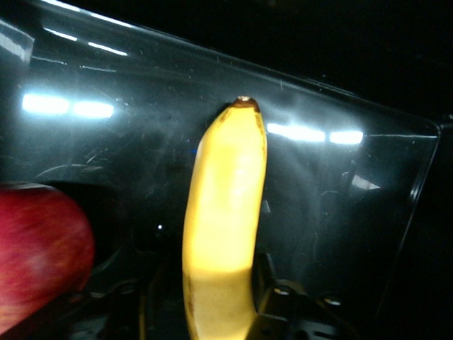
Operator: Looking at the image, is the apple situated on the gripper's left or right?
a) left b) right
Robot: a
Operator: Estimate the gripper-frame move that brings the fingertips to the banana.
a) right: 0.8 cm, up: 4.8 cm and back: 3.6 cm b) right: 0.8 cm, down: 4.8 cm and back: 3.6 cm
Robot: a
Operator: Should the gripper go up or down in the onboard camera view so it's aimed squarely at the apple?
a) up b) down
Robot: a
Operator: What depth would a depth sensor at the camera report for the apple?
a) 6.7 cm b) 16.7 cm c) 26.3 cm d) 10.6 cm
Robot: d
